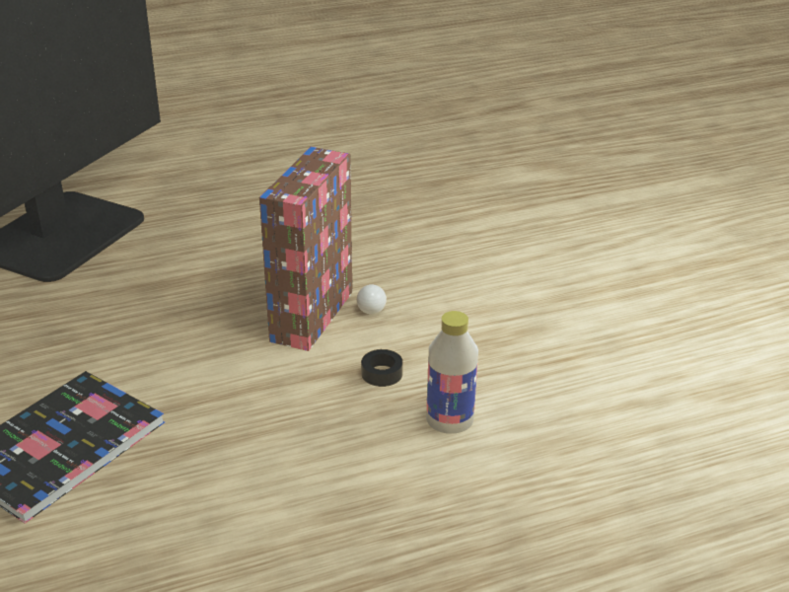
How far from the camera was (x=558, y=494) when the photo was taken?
1.14 m

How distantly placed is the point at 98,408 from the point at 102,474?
0.323 ft

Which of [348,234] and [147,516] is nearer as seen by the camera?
[147,516]

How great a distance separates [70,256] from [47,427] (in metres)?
0.39

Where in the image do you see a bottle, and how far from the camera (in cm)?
(452,376), 117.5 cm

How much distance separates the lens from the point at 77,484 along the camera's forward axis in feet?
3.76

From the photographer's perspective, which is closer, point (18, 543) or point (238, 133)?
point (18, 543)

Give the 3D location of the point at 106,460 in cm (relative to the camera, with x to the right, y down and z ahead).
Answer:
(-32.2, 18.3, 117.2)

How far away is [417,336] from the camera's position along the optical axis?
1.38 meters

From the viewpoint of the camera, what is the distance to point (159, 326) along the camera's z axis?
4.577 ft

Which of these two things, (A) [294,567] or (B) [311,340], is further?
(B) [311,340]

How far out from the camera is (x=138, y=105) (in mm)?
1662

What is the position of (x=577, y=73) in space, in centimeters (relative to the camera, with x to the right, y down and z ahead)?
(37.3, -45.3, 214.3)

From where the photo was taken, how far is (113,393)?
125.6 centimetres

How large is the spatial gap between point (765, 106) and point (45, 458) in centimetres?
149.2

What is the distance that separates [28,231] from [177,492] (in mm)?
623

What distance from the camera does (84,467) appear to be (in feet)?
3.77

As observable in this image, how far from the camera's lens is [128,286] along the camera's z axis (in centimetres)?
147.3
